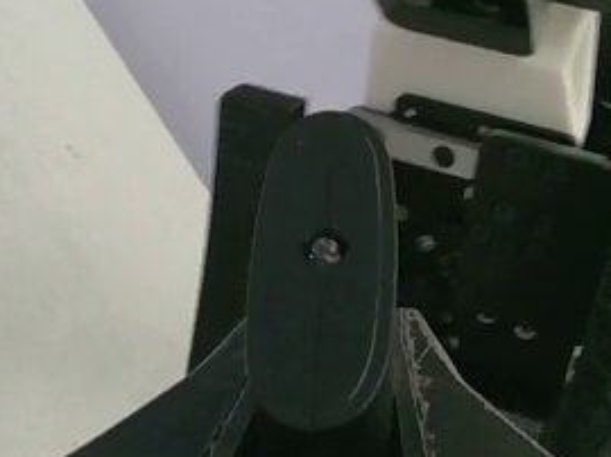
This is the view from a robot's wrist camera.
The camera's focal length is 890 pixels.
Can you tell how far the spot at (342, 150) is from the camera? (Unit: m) Depth: 0.096 m.
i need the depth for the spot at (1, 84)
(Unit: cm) Estimated at 63.9 cm.
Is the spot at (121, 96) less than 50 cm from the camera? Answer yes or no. no
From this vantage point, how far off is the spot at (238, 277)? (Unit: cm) Somewhere near 22.9 cm.
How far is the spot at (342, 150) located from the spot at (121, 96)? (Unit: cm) Close to 72.9 cm.
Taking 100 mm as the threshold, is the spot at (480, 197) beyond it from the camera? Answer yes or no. yes
